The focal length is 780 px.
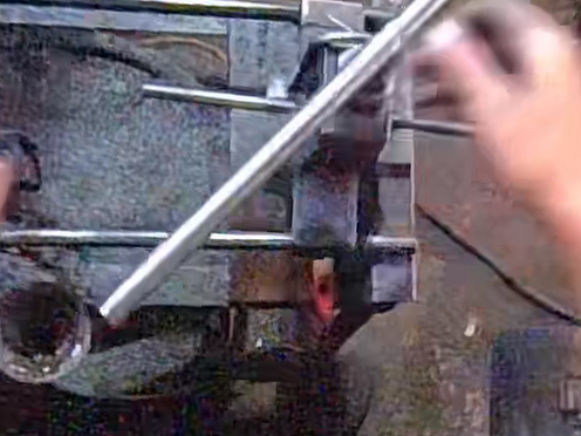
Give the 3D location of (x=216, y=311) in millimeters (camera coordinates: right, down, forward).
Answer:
(-71, 91, 738)

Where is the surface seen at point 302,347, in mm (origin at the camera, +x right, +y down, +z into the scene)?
(12, 126, 738)

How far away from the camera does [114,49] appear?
114.9 cm

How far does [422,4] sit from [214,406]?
1.377 ft

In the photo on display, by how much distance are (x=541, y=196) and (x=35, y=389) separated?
491 millimetres

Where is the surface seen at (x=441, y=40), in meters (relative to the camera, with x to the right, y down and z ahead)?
(0.079, -0.092, 0.413)

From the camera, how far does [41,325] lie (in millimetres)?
682

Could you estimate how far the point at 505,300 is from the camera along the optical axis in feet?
2.192

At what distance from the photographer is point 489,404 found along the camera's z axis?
2.209ft

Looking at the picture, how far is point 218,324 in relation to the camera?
2.422ft

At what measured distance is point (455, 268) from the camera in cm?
69.0

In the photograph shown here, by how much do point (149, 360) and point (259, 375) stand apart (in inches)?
4.17

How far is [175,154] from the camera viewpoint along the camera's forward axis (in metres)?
1.163

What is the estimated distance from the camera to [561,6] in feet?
5.433

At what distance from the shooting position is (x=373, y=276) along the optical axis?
0.718 metres

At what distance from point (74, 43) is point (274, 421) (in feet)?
2.151
